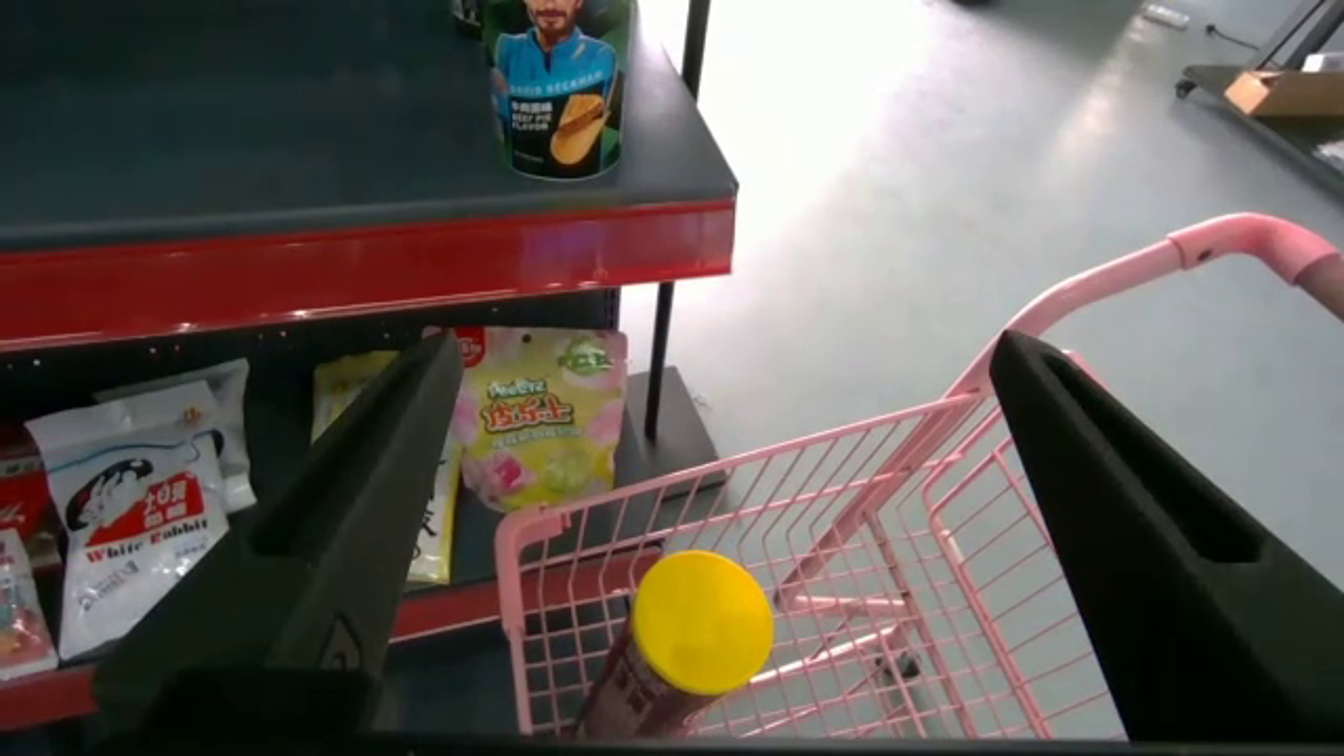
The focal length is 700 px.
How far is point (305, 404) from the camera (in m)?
0.727
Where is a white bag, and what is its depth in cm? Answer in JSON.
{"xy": [129, 448], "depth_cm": 62.8}
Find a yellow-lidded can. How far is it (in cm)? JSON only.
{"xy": [687, 652], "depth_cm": 31.7}
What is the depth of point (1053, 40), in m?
2.709
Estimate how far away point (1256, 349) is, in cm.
172.2
